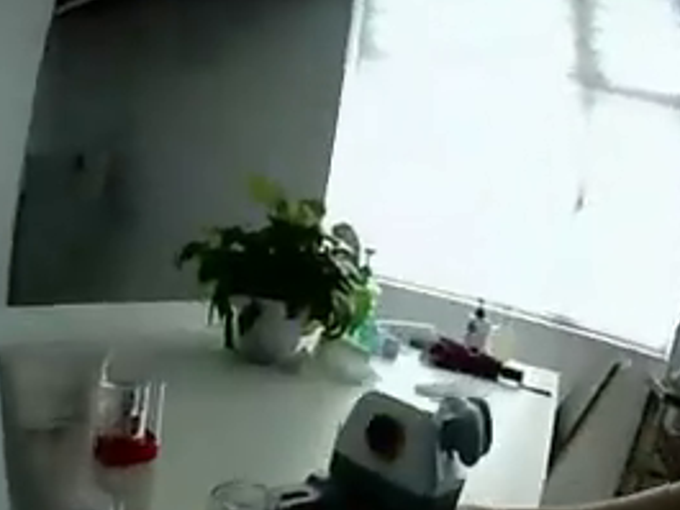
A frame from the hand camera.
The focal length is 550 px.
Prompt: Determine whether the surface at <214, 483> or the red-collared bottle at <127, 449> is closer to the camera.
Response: the red-collared bottle at <127, 449>

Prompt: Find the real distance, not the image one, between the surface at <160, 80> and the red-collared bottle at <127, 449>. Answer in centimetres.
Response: 330.2cm

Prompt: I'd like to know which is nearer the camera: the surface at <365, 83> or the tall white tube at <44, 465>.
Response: the tall white tube at <44, 465>

